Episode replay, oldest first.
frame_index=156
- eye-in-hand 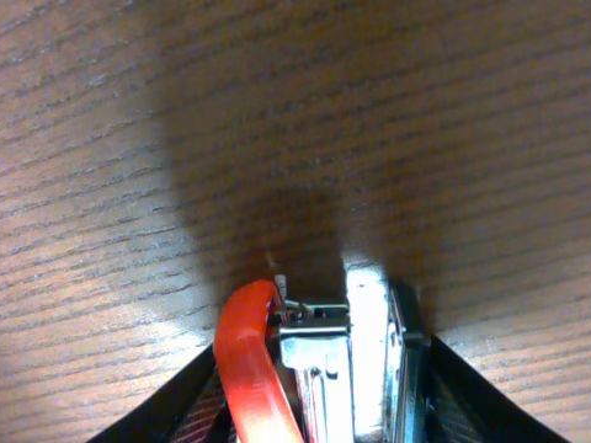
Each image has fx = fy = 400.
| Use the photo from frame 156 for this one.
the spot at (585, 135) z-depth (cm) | 7 |
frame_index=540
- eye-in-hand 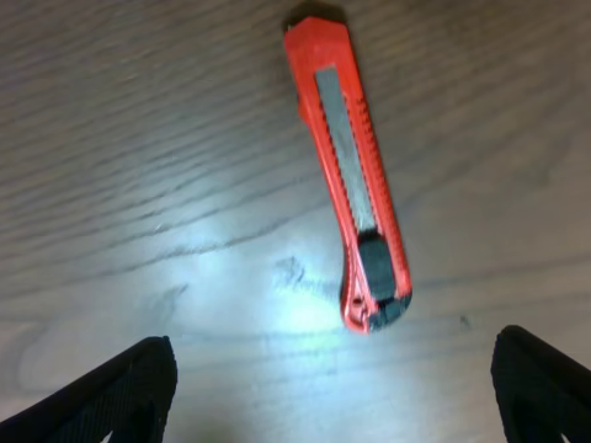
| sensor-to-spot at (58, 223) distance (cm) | 19 |
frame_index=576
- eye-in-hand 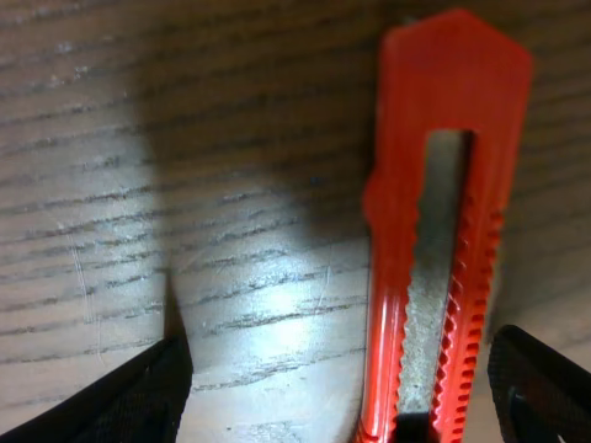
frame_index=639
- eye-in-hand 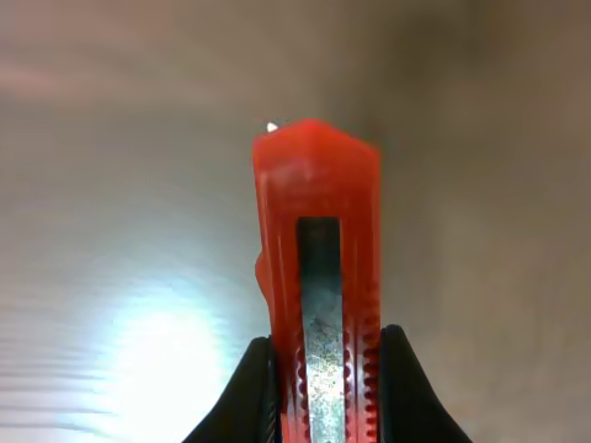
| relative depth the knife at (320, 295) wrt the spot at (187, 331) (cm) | -14 |
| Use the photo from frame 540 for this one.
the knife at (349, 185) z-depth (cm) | 17 |
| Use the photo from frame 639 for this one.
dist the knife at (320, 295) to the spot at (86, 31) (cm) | 20 |
